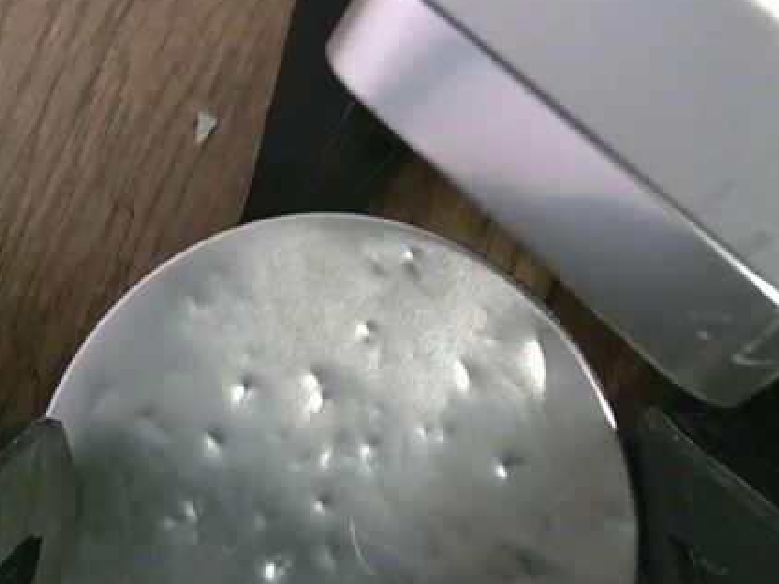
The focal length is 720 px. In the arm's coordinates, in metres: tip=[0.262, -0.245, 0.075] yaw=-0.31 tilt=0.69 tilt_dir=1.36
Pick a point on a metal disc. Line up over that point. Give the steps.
Metal disc: at (333, 430)
Going straight down, the gripper lands at: (352, 460)
Offset right in the image ≈ -0.003 m
Offset up in the image ≈ 0.003 m
Image right, in the arm's axes = (cos(yaw), sin(yaw)) = (cos(-0.31), sin(-0.31)) = (0.952, -0.305)
Image up, in the arm's axes = (-sin(yaw), cos(yaw)) = (0.305, 0.952)
Move = offset right · image right + offset up · image up = -0.003 · (0.952, -0.305) + 0.003 · (0.305, 0.952) = (-0.002, 0.004) m
New position = tip + move = (0.262, -0.245) + (-0.002, 0.004) = (0.260, -0.241) m
Length of the move = √((-0.002)² + 0.004²) = 0.004 m
Lined up already (within 0.02 m)? 0.004 < 0.02, so yes
